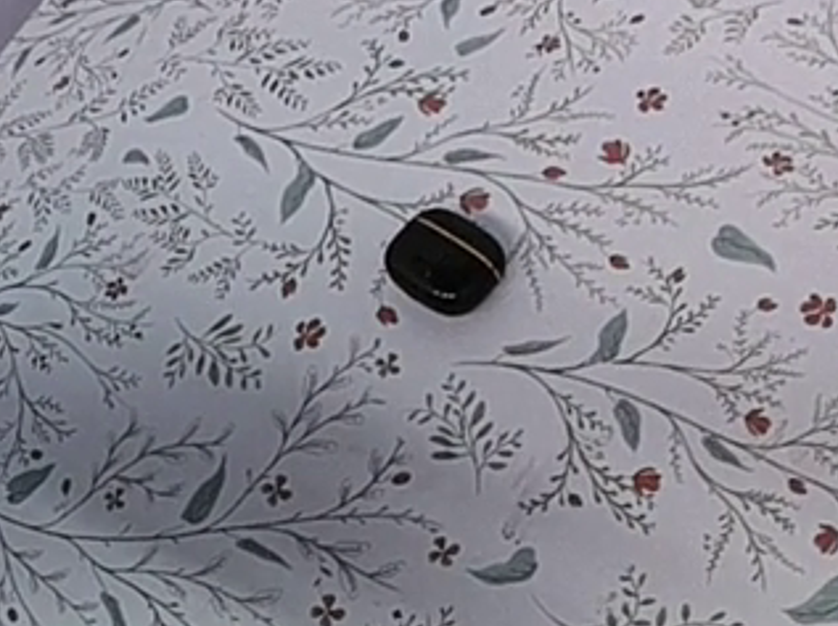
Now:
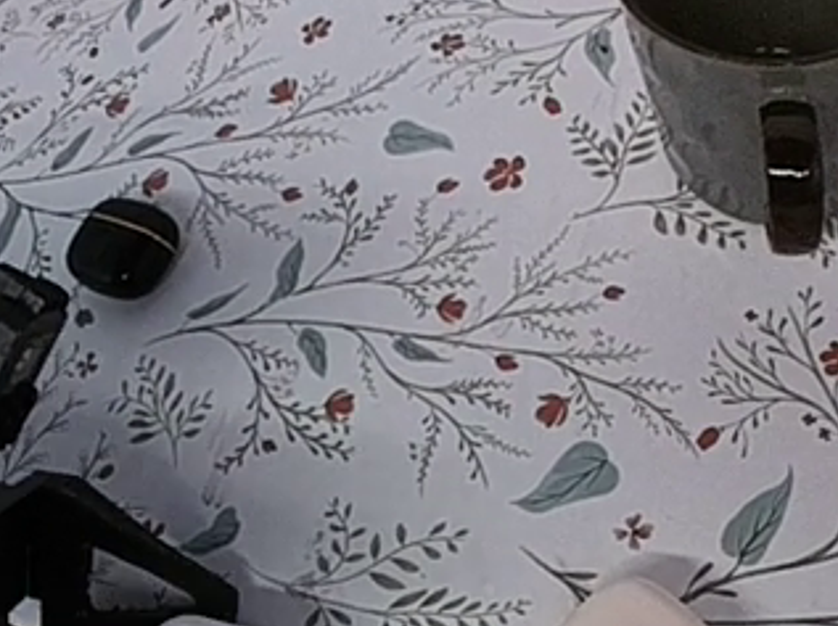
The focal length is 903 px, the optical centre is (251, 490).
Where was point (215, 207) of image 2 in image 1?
[539, 248]
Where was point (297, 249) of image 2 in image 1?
[620, 319]
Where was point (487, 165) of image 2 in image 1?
[804, 297]
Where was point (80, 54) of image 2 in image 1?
[387, 32]
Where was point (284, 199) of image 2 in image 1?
[611, 264]
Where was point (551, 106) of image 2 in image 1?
out of view
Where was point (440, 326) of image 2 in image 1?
[745, 435]
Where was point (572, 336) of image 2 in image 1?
out of view
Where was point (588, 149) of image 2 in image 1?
out of view
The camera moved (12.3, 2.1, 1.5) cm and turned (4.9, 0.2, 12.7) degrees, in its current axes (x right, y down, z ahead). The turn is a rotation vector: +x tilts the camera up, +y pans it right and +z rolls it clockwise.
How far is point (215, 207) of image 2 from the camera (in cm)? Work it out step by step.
In image 1: (539, 248)
Lens distortion: too large to triangulate
Depth by eye ~ 38.5 cm
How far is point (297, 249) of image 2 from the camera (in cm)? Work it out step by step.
In image 1: (620, 319)
Lens distortion: too large to triangulate
Depth by eye ~ 35.4 cm
